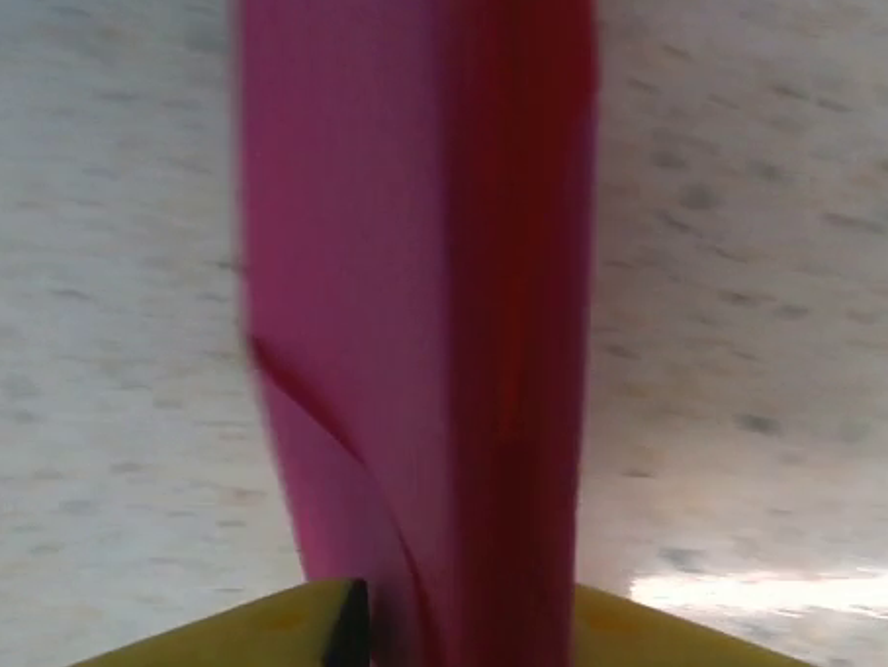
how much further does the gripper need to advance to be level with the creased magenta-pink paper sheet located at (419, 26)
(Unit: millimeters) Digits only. 45
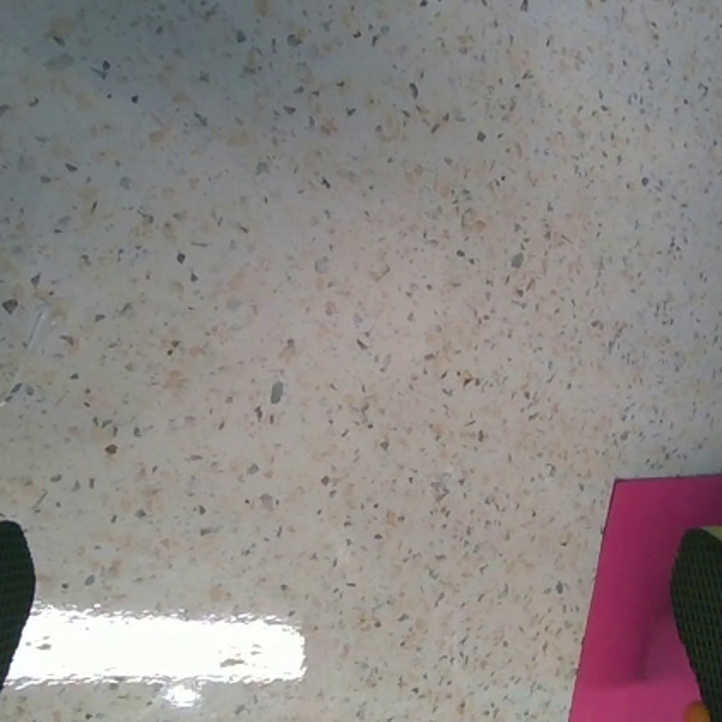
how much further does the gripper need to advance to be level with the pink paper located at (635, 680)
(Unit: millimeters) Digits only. 103
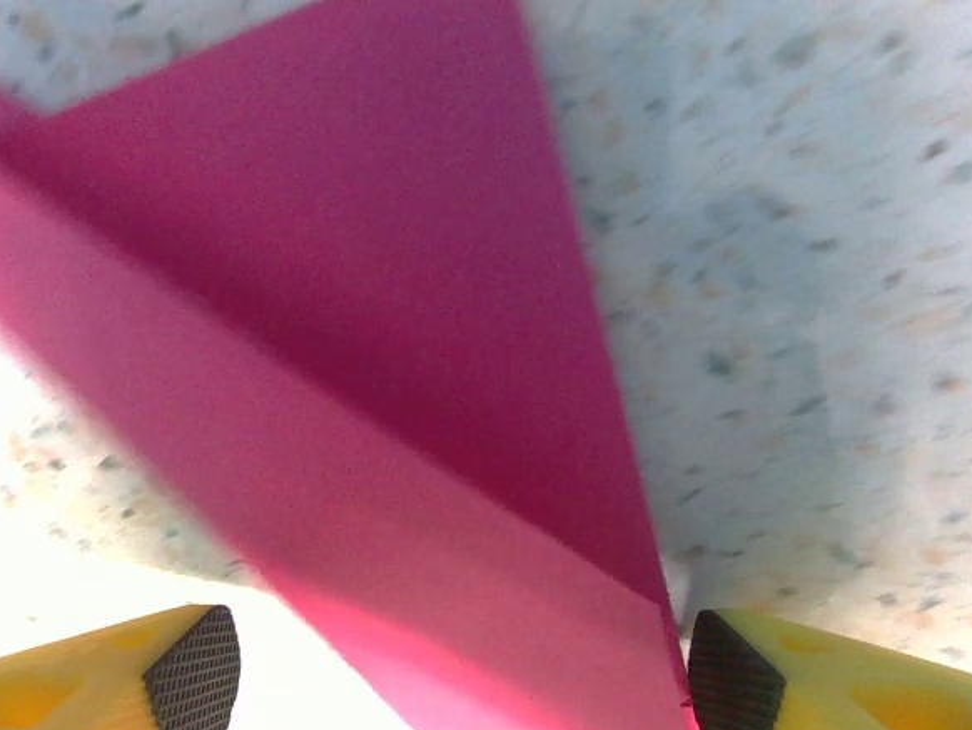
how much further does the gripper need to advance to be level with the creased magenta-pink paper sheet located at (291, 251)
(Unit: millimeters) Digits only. 13
